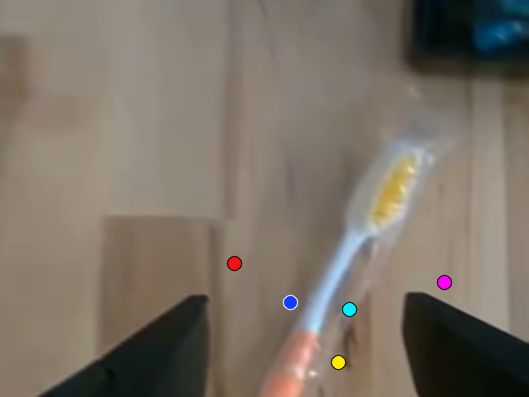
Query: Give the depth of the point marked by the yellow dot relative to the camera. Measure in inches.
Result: 6.2
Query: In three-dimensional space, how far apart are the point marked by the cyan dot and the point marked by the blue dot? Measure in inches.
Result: 0.7
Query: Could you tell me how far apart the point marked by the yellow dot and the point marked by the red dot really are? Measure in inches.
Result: 1.8
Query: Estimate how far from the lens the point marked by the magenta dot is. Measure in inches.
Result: 6.3
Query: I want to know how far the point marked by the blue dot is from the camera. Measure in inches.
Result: 6.3
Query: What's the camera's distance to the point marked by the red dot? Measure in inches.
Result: 6.4
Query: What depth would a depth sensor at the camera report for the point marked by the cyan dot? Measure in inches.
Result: 6.3
